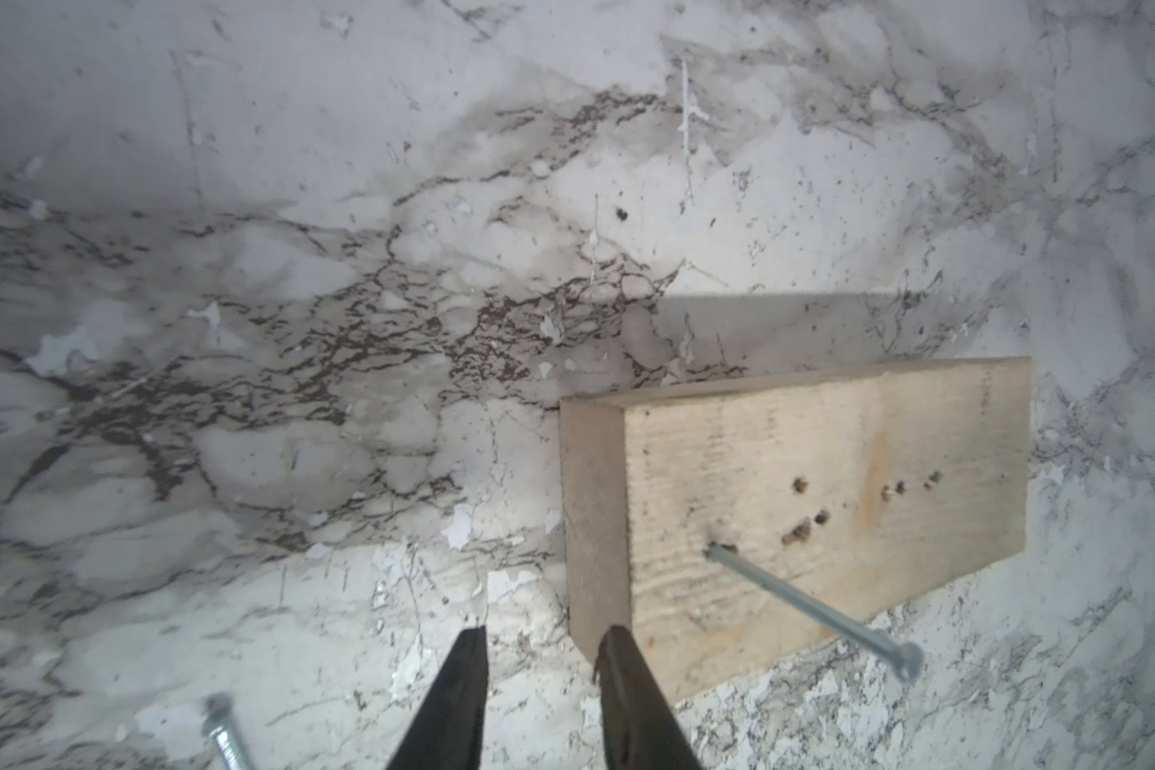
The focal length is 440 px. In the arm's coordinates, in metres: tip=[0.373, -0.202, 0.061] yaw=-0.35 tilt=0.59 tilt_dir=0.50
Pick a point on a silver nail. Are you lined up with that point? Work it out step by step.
Silver nail: pixel (218, 728)
Going straight down, the gripper lands at: (475, 564)
Error right in the picture ≈ -0.070 m
Error up in the picture ≈ -0.031 m
Picture right, in the arm's axes = (cos(yaw), sin(yaw)) = (cos(-0.35), sin(-0.35)) = (0.939, -0.343)
Picture up, in the arm's axes = (-sin(yaw), cos(yaw)) = (0.343, 0.939)
Move = error right * picture right + error up * picture up = -0.070 * (0.939, -0.343) + (-0.031) * (0.343, 0.939) = (-0.076, -0.005) m
New position = tip + move = (0.373, -0.202) + (-0.076, -0.005) = (0.297, -0.207) m
Distance to move = sqrt((-0.076)^2 + (-0.005)^2) = 0.076 m
Lined up (within 0.02 m)? 0.076 >= 0.02, so no
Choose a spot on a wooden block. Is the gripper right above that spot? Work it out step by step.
Wooden block: pixel (857, 476)
Going straight down, the gripper lands at: (475, 564)
Error right in the picture ≈ 0.114 m
Error up in the picture ≈ 0.025 m
Picture right, in the arm's axes = (cos(yaw), sin(yaw)) = (cos(-0.35), sin(-0.35)) = (0.939, -0.343)
Picture up, in the arm's axes = (-sin(yaw), cos(yaw)) = (0.343, 0.939)
Move = error right * picture right + error up * picture up = 0.114 * (0.939, -0.343) + 0.025 * (0.343, 0.939) = (0.116, -0.016) m
New position = tip + move = (0.373, -0.202) + (0.116, -0.016) = (0.489, -0.218) m
Distance to move = sqrt(0.116^2 + (-0.016)^2) = 0.117 m
Lined up (within 0.02 m)? 0.117 >= 0.02, so no
